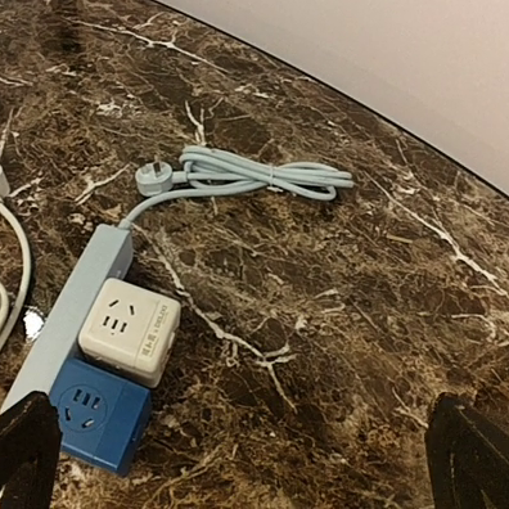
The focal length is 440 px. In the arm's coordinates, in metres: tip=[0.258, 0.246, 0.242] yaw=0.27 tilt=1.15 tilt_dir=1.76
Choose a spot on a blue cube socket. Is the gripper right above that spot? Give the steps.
Blue cube socket: pixel (103, 409)
Where the gripper would land: (186, 482)
Offset right in the picture ≈ -0.057 m
Offset up in the picture ≈ 0.038 m
Picture right, in the arm's axes = (cos(yaw), sin(yaw)) = (cos(0.27), sin(0.27)) = (0.964, 0.267)
Picture up, in the arm's axes = (-sin(yaw), cos(yaw)) = (-0.267, 0.964)
Move = offset right × picture right + offset up × picture up = -0.057 × (0.964, 0.267) + 0.038 × (-0.267, 0.964) = (-0.065, 0.021) m
Goal = tip + move = (0.258, 0.246) + (-0.065, 0.021) = (0.193, 0.267) m
Length of the move = √((-0.065)² + 0.021²) = 0.068 m
Lined up (within 0.02 m)? 0.068 ≥ 0.02, so no
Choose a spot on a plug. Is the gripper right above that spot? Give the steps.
Plug: pixel (131, 323)
Where the gripper would land: (186, 482)
Offset right in the picture ≈ -0.046 m
Offset up in the picture ≈ 0.099 m
Picture right, in the arm's axes = (cos(yaw), sin(yaw)) = (cos(0.27), sin(0.27)) = (0.964, 0.267)
Picture up, in the arm's axes = (-sin(yaw), cos(yaw)) = (-0.267, 0.964)
Move = offset right × picture right + offset up × picture up = -0.046 × (0.964, 0.267) + 0.099 × (-0.267, 0.964) = (-0.071, 0.083) m
Goal = tip + move = (0.258, 0.246) + (-0.071, 0.083) = (0.187, 0.329) m
Length of the move = √((-0.071)² + 0.083²) = 0.109 m
Lined up (within 0.02 m)? 0.109 ≥ 0.02, so no
